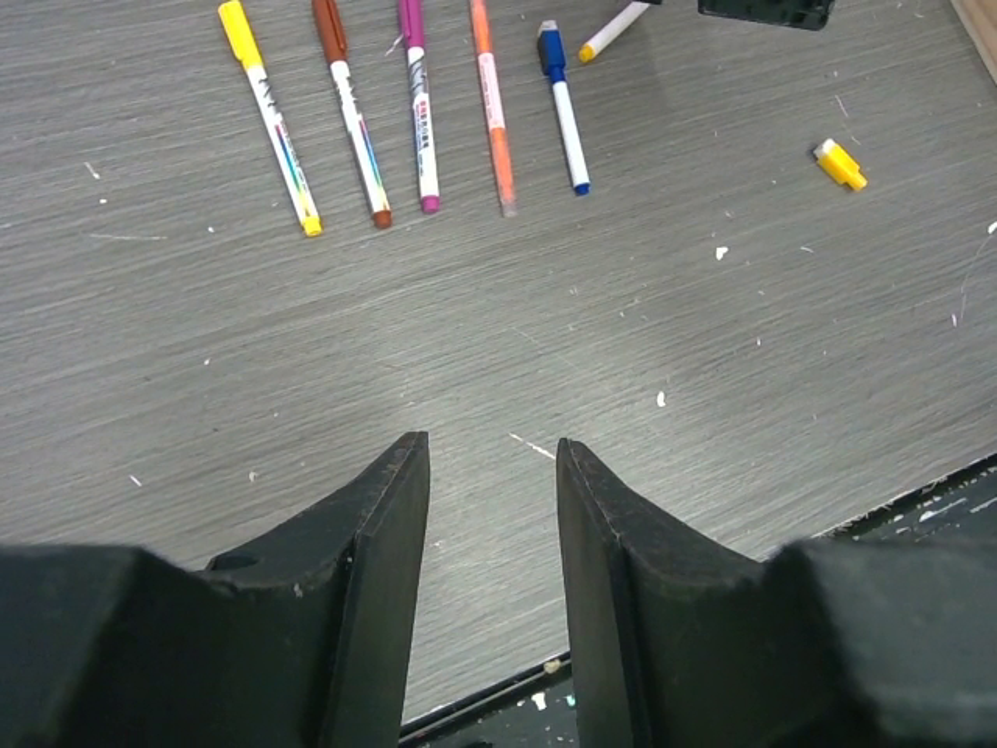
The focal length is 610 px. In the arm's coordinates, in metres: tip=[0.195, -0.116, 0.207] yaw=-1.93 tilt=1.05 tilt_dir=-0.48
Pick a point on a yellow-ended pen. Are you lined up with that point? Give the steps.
Yellow-ended pen: pixel (246, 55)
Spot straight below the gripper: (420, 460)
Gap right in the picture ≈ -0.105 m
Gap up in the picture ≈ 0.222 m
Picture right, in the arm's axes = (cos(yaw), sin(yaw)) = (cos(-1.93), sin(-1.93)) = (-0.352, -0.936)
Picture up, in the arm's axes = (-sin(yaw), cos(yaw)) = (0.936, -0.352)
Move = gap right × picture right + gap up × picture up = -0.105 × (-0.352, -0.936) + 0.222 × (0.936, -0.352) = (0.245, 0.020) m
Goal = tip + move = (0.195, -0.116) + (0.245, 0.020) = (0.440, -0.096) m
Distance to move = √(0.245² + 0.020²) = 0.246 m
Lined up (within 0.02 m)? 0.246 ≥ 0.02, so no
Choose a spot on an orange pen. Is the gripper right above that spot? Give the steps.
Orange pen: pixel (503, 159)
Spot straight below the gripper: (420, 460)
Gap right in the picture ≈ 0.044 m
Gap up in the picture ≈ 0.180 m
Picture right, in the arm's axes = (cos(yaw), sin(yaw)) = (cos(-1.93), sin(-1.93)) = (-0.352, -0.936)
Picture up, in the arm's axes = (-sin(yaw), cos(yaw)) = (0.936, -0.352)
Move = gap right × picture right + gap up × picture up = 0.044 × (-0.352, -0.936) + 0.180 × (0.936, -0.352) = (0.153, -0.105) m
Goal = tip + move = (0.195, -0.116) + (0.153, -0.105) = (0.348, -0.221) m
Distance to move = √(0.153² + (-0.105)²) = 0.186 m
Lined up (within 0.02 m)? 0.186 ≥ 0.02, so no
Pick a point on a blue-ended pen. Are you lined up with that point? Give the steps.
Blue-ended pen: pixel (549, 38)
Spot straight below the gripper: (420, 460)
Gap right in the picture ≈ 0.069 m
Gap up in the picture ≈ 0.258 m
Picture right, in the arm's axes = (cos(yaw), sin(yaw)) = (cos(-1.93), sin(-1.93)) = (-0.352, -0.936)
Picture up, in the arm's axes = (-sin(yaw), cos(yaw)) = (0.936, -0.352)
Move = gap right × picture right + gap up × picture up = 0.069 × (-0.352, -0.936) + 0.258 × (0.936, -0.352) = (0.217, -0.155) m
Goal = tip + move = (0.195, -0.116) + (0.217, -0.155) = (0.412, -0.271) m
Distance to move = √(0.217² + (-0.155)²) = 0.267 m
Lined up (within 0.02 m)? 0.267 ≥ 0.02, so no
